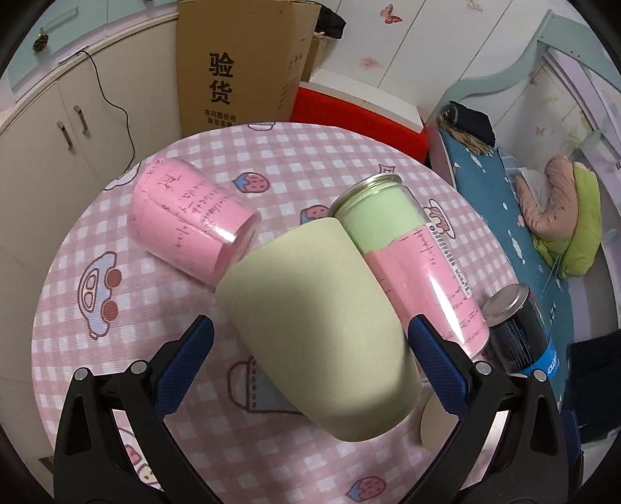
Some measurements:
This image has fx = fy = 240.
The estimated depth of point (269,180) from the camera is 21.0 centimeters.
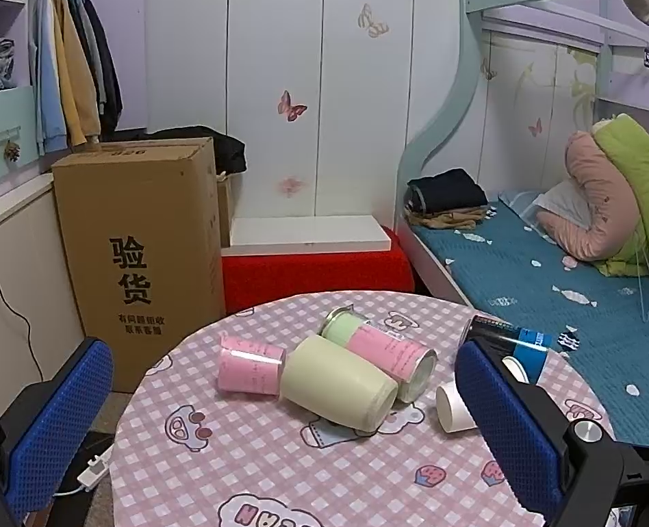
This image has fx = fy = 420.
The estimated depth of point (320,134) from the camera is 175.4 centimeters.
